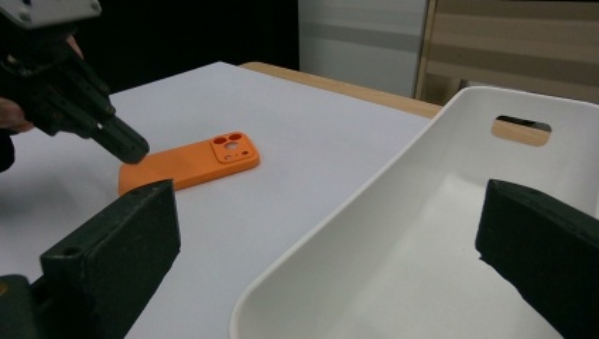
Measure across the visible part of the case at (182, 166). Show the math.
Physical size ≈ 14.5 cm
Endpoints: (119, 184), (255, 147)
Size in the image = √((255 - 119)² + (184 - 147)²) = 141 px
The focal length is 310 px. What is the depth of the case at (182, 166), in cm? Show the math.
Depth = focal length · physical size / size in the image = 310 · 14.5 / 141 = 31.9 cm
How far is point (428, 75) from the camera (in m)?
1.476
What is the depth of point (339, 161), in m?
0.346
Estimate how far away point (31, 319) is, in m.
0.046
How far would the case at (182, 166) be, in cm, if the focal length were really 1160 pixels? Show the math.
Depth = focal length · physical size / size in the image = 1160 · 14.5 / 141 = 119.3 cm
